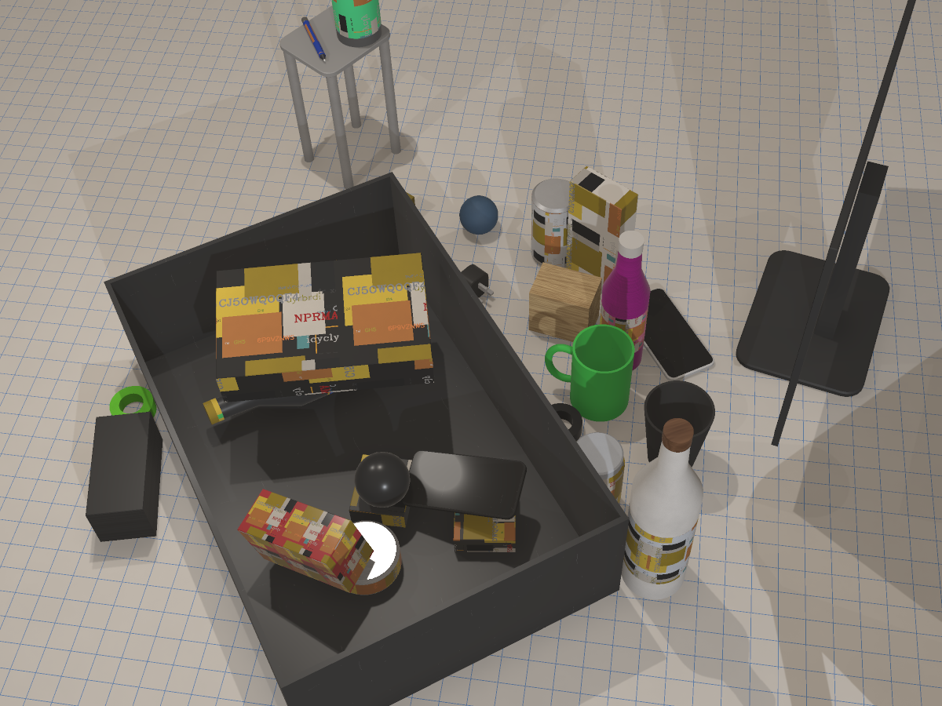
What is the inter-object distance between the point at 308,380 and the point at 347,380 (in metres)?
0.047

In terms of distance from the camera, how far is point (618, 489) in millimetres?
1438

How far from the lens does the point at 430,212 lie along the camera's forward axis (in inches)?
71.39

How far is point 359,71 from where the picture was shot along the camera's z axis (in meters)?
2.012

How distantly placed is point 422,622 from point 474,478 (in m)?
0.251

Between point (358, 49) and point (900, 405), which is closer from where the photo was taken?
point (900, 405)

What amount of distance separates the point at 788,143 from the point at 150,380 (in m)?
1.038

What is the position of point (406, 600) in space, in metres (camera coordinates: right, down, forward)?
(-0.076, 0.291, 1.430)

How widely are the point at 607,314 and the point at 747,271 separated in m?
0.294

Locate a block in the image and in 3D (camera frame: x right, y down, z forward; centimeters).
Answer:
(564,302), at (12.2, -6.7, 159.7)

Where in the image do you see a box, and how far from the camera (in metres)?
(322,327), 1.483 metres

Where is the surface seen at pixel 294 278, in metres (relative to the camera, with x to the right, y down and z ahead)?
(-0.221, -0.094, 1.522)

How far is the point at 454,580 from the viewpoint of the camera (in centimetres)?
144.3

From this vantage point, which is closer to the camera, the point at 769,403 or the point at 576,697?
the point at 576,697

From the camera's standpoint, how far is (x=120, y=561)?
4.848ft

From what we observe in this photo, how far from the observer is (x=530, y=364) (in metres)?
1.636

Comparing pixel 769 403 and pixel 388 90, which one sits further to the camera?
pixel 388 90

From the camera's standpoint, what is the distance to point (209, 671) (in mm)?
1388

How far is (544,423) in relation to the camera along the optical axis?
1420 millimetres
